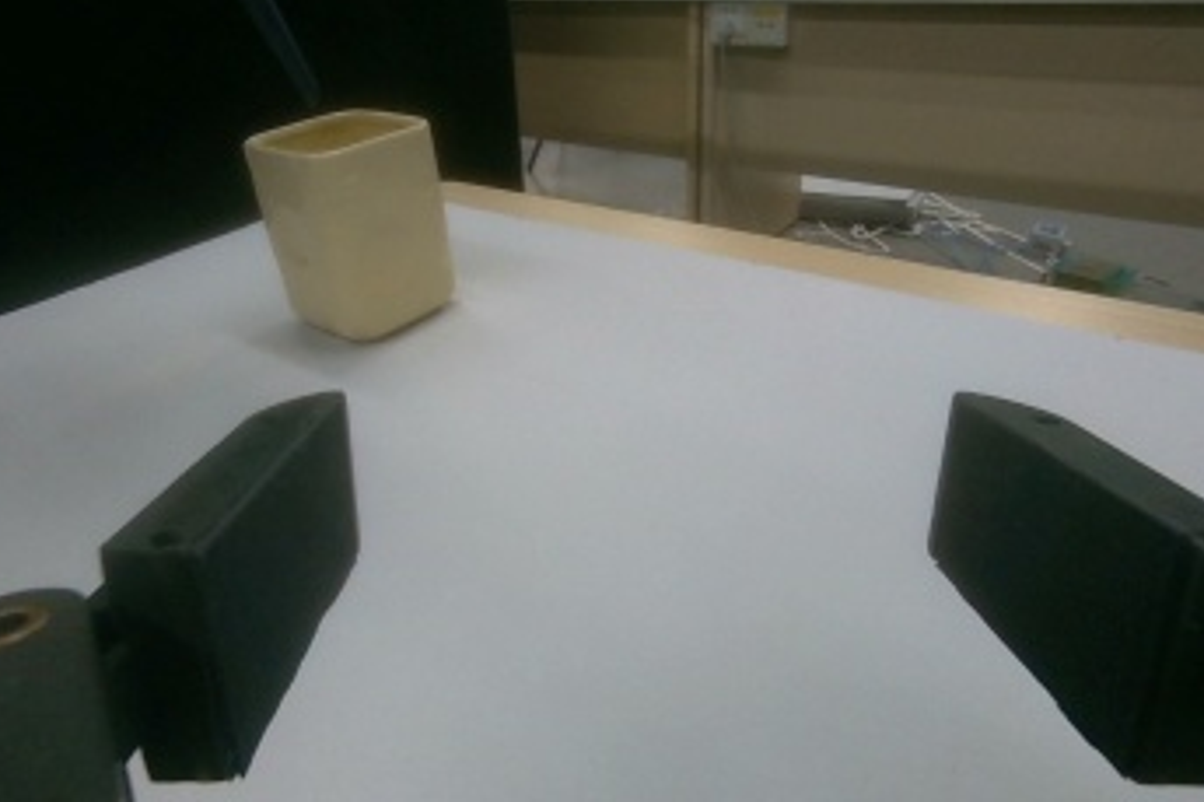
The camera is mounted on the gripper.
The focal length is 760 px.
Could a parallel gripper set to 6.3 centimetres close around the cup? No
